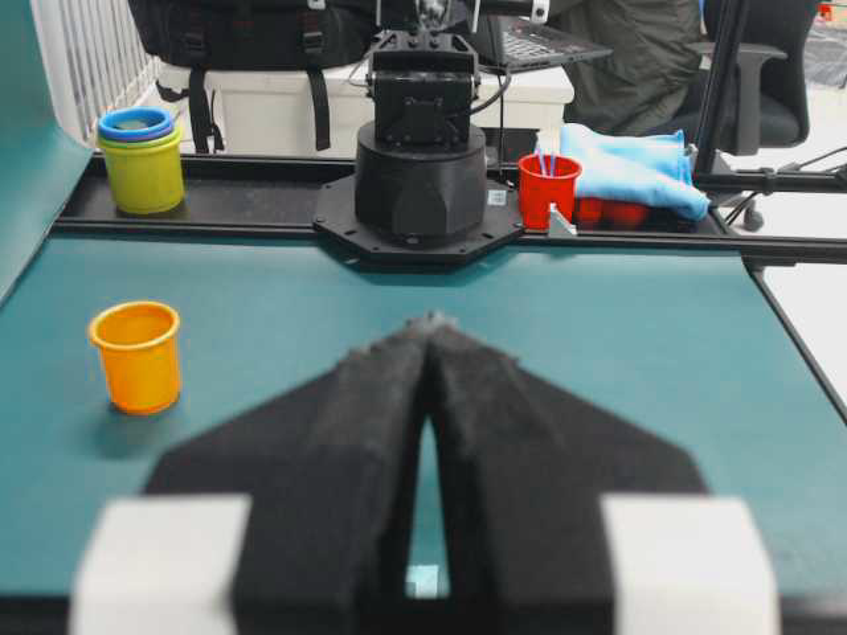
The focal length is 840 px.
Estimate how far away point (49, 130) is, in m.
0.856
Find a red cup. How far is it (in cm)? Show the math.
Location: (549, 189)
Edges: (519, 192), (575, 192)
Size in pixels = 575 - 519 = 56 px
Physical size ≈ 5.5 cm
Distance = focal length * physical size / size in pixels = 840 * 5.5 / 56 = 82.5 cm
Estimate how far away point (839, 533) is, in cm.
51.1
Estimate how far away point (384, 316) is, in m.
0.718
